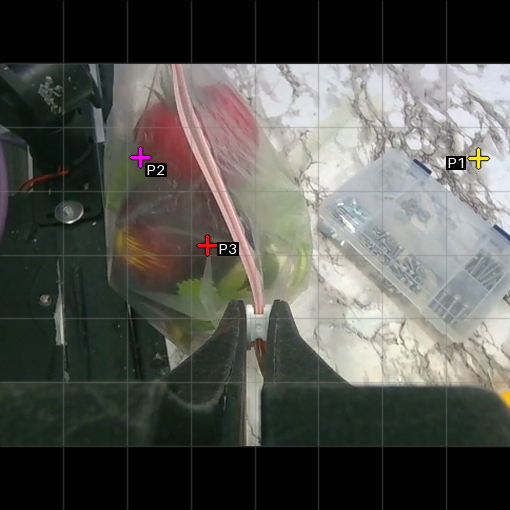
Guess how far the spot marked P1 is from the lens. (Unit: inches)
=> 21.3 in from the camera.
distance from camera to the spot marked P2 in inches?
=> Close to 9.3 in.
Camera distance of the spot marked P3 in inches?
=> The camera is 7.7 in from the spot marked P3.
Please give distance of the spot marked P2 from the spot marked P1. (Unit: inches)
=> I get 19.0 in.
